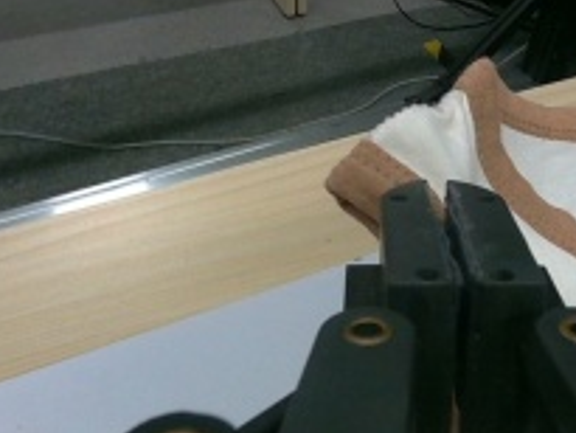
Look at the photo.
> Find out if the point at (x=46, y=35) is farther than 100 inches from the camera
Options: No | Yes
No
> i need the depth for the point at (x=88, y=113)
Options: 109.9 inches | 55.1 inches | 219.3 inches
55.1 inches
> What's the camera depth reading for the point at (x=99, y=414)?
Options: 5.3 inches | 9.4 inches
9.4 inches
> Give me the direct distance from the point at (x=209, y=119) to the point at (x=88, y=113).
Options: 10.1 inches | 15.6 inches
10.1 inches
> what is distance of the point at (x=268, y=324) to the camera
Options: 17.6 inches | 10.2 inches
10.2 inches
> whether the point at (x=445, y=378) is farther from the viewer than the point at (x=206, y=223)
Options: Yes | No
No
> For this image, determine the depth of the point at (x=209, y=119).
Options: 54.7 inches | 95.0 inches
54.7 inches
